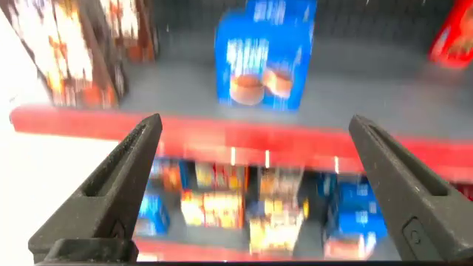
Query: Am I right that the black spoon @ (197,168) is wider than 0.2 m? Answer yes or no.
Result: not found
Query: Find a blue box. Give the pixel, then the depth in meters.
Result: (263,55), 0.273 m
